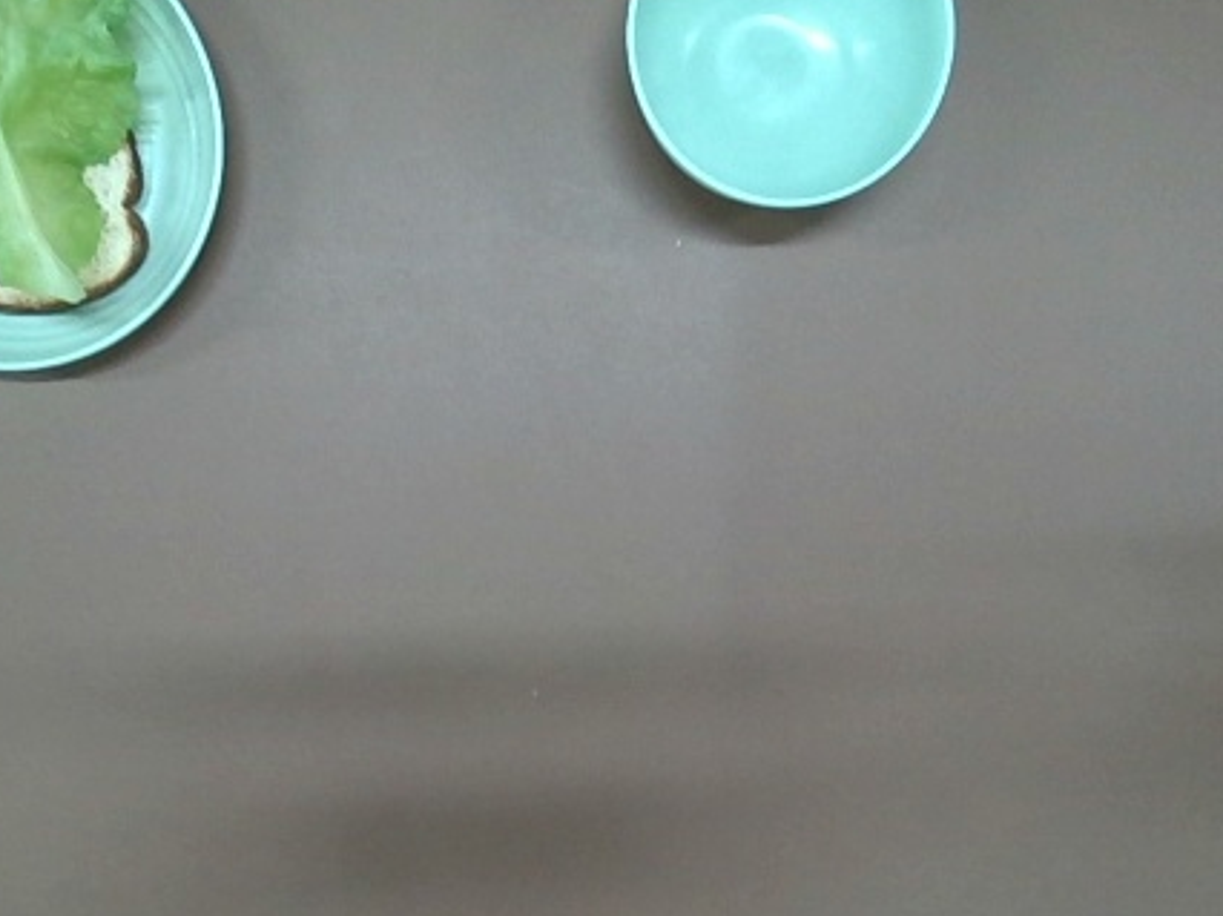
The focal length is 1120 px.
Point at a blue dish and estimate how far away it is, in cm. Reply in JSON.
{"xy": [790, 33], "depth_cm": 48.3}
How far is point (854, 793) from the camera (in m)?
0.55
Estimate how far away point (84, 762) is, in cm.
54.6
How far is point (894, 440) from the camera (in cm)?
52.4
